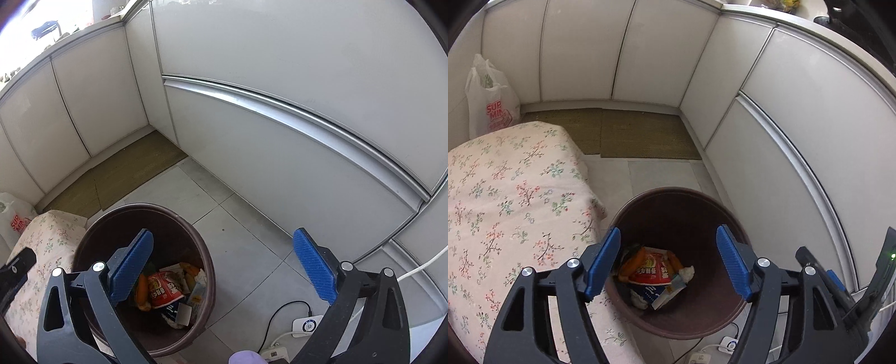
Looking through the camera, the spot at pixel [127, 96] is about 73.7 cm away.
Checking the red wrapper at [165, 291] against the spot at pixel [273, 47], the one with less depth is the spot at pixel [273, 47].
Relative to the camera, the spot at pixel [299, 278] sits at a depth of 41.5 cm.
Of the spot at pixel [277, 119] and the spot at pixel [301, 196], the camera is farther from the spot at pixel [301, 196].
The spot at pixel [114, 273] lies at roughly 6.0 cm from the camera.
The depth at the spot at pixel [113, 184] is 72.7 cm.
A string stretched from the spot at pixel [301, 196] to the red wrapper at [165, 291] would measure 37.2 cm.
